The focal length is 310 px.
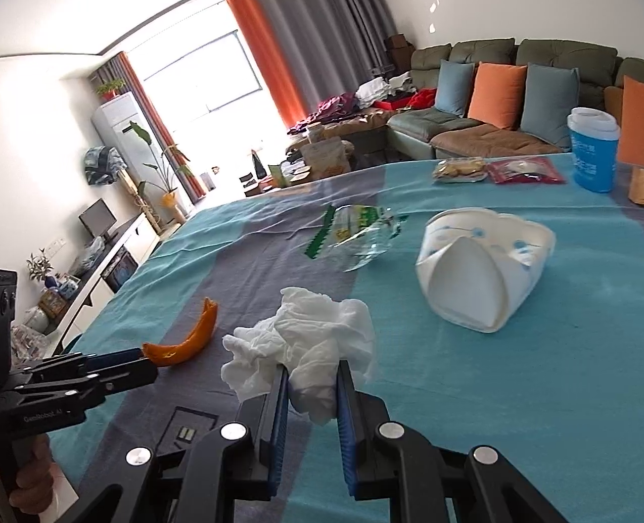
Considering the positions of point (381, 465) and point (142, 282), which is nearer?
point (381, 465)

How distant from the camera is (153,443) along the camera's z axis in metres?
0.155

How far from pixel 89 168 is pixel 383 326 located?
3428 millimetres

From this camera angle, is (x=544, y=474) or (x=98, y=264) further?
(x=98, y=264)

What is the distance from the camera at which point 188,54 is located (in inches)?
119.10

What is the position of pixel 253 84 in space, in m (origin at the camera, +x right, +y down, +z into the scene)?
(-0.832, -2.284, 3.435)

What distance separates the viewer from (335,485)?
111 mm

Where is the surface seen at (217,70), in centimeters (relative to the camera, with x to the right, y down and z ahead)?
(-127.6, -246.9, 325.0)

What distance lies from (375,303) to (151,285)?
0.281 meters

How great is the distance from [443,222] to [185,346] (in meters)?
0.199

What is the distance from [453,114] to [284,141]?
59.35 inches

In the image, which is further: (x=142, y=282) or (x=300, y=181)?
(x=300, y=181)

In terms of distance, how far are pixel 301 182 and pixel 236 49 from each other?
331.2 cm

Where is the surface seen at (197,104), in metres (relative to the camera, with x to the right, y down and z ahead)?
(-1.569, -2.089, 3.444)

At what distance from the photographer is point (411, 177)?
0.336m

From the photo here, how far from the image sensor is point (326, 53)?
306.5cm

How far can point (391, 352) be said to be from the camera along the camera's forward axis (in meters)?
0.163

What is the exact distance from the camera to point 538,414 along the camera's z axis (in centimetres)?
10.3

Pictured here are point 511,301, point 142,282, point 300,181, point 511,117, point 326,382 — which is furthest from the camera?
point 511,117

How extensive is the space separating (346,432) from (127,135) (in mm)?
3750

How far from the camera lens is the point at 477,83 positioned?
4.841 ft

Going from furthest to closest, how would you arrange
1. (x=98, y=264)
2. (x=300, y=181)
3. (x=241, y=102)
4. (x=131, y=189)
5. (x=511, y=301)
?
(x=241, y=102) > (x=131, y=189) > (x=98, y=264) > (x=300, y=181) > (x=511, y=301)

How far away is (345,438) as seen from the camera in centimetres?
7.6
